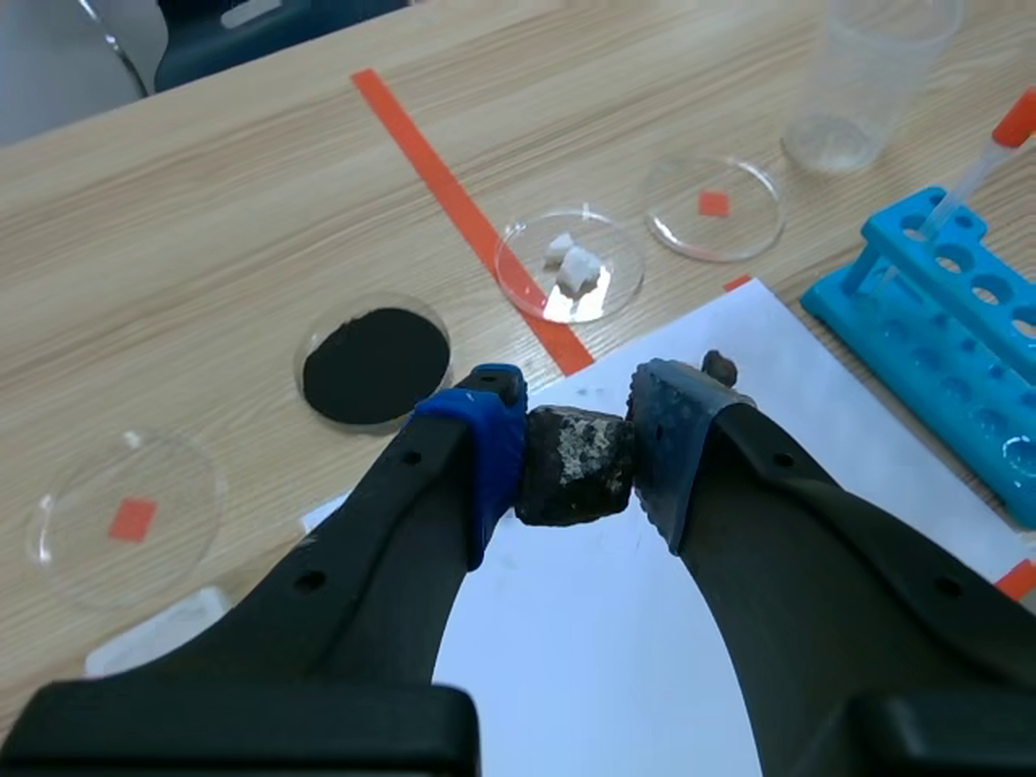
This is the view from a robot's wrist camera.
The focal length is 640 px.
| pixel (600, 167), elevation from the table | 0 cm |
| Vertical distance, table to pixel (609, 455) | 18 cm |
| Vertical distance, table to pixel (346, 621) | 23 cm |
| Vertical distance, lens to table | 31 cm |
